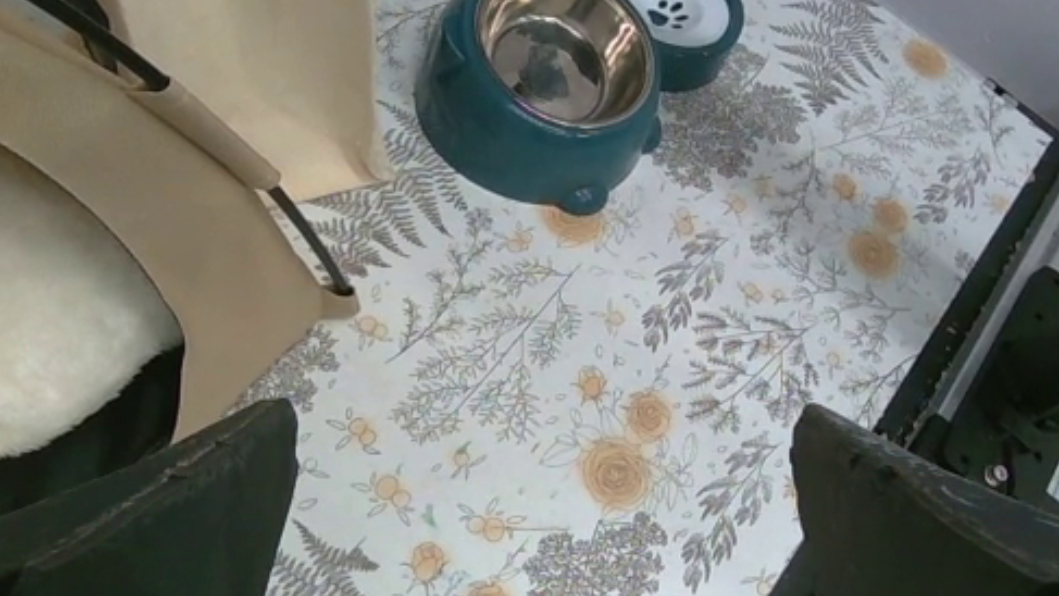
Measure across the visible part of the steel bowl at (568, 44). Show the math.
True span: about 11.9 cm
Edges: (478, 3), (651, 89)
Span in pixels = sqrt((651 - 478)^2 + (89 - 3)^2) = 193 px
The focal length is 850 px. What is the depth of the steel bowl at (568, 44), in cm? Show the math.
Distance = focal length * true span / span in pixels = 850 * 11.9 / 193 = 52.4 cm
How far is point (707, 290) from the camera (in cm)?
55.0
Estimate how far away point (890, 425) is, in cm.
54.6
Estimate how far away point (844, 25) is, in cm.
69.6
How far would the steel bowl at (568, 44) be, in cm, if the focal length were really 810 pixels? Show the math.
Distance = focal length * true span / span in pixels = 810 * 11.9 / 193 = 49.9 cm
